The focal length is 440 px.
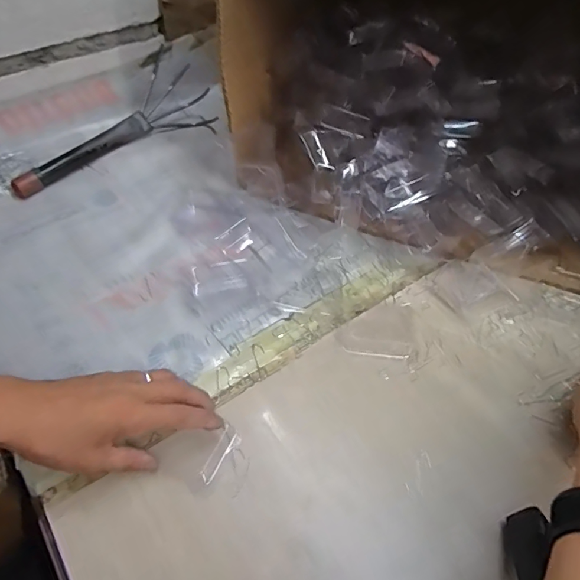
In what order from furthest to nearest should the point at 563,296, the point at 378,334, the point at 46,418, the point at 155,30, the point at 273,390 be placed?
the point at 155,30
the point at 563,296
the point at 378,334
the point at 273,390
the point at 46,418

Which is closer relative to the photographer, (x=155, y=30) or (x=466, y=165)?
(x=466, y=165)

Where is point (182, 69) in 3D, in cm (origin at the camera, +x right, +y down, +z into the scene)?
(-16.7, -34.3, 68.0)

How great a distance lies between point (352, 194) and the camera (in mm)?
547

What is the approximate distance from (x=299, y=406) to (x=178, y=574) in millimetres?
168

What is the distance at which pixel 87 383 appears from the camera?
0.341 m

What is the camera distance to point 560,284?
0.533m

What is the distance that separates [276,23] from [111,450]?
1.719 feet

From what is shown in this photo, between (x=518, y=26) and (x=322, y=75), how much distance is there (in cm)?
25.2

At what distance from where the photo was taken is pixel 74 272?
0.499 meters

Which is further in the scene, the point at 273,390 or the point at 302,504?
the point at 273,390

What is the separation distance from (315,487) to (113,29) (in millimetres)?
641

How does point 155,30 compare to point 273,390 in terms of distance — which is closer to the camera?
point 273,390

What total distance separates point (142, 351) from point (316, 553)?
0.803 feet

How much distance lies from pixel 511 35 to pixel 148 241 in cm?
52.1

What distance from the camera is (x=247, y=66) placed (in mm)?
491

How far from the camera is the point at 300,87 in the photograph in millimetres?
558

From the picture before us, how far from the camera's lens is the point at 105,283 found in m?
0.491

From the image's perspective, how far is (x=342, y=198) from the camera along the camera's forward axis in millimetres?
547

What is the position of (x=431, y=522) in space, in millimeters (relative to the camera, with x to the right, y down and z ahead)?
(116, 191, 358)

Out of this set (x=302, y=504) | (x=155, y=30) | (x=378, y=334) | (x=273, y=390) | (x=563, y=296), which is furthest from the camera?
(x=155, y=30)

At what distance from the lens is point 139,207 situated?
0.566 metres

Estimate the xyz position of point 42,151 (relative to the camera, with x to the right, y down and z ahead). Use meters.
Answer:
(-0.370, -0.207, 0.650)
